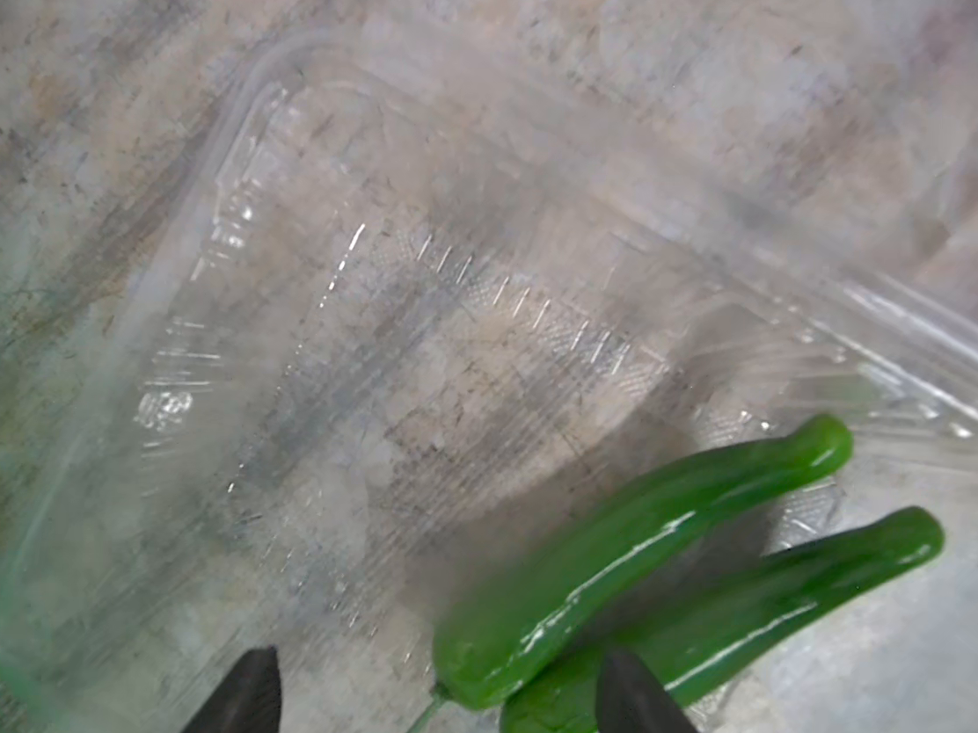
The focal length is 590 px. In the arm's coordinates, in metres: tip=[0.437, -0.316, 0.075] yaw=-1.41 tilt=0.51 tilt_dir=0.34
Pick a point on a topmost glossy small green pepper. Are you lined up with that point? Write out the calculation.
Topmost glossy small green pepper: pixel (505, 634)
Spot straight below the gripper: (465, 563)
Gap right in the image ~ 0.011 m
Gap up in the image ~ -0.008 m
Image right, in the arm's axes = (cos(yaw), sin(yaw)) = (cos(-1.41), sin(-1.41)) = (0.160, -0.987)
Image up, in the arm's axes = (-sin(yaw), cos(yaw)) = (0.987, 0.160)
Move = gap right * image right + gap up * image up = 0.011 * (0.160, -0.987) + (-0.008) * (0.987, 0.160) = (-0.006, -0.012) m
New position = tip + move = (0.437, -0.316) + (-0.006, -0.012) = (0.431, -0.328) m
Distance to move = sqrt((-0.006)**2 + (-0.012)**2) = 0.013 m
Lined up (within 0.02 m)? 0.013 < 0.02, so yes
